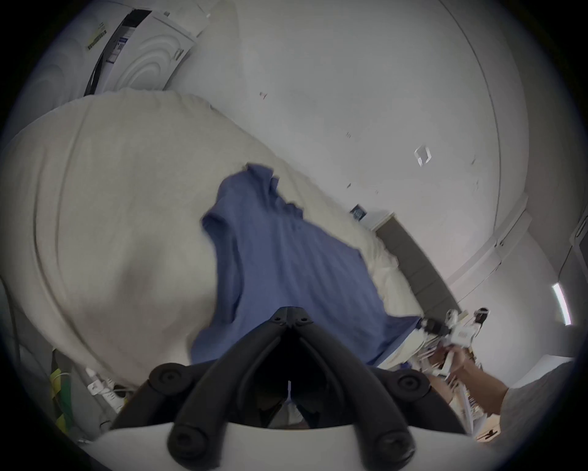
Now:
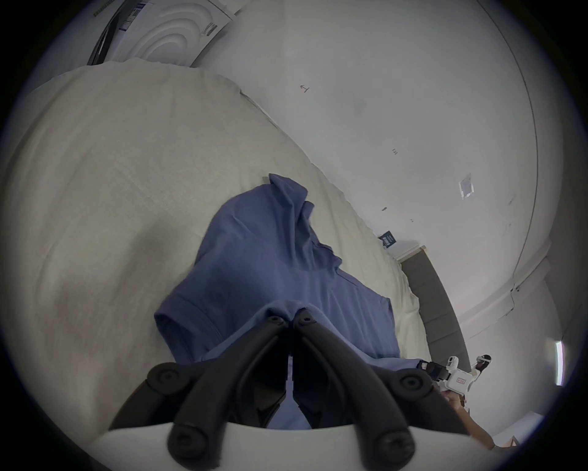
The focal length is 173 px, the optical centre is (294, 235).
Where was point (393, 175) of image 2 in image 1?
[350, 155]
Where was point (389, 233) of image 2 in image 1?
[358, 206]
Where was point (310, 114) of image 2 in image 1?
[270, 116]
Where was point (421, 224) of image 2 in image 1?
[386, 194]
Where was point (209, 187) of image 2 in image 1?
[213, 173]
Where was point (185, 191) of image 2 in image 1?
[201, 174]
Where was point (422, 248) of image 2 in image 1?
[392, 215]
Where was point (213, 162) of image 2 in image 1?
[211, 159]
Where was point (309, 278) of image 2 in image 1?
[282, 220]
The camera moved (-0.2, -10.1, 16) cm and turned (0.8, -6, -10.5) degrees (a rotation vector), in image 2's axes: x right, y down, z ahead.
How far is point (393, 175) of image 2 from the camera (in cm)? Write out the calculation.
Same point in image 1: (350, 155)
Lens distortion: too large to triangulate
Estimated depth ≈ 101.1 cm
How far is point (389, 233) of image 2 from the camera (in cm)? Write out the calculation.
Same point in image 1: (358, 206)
Lens distortion: too large to triangulate
Estimated depth ≈ 132.5 cm
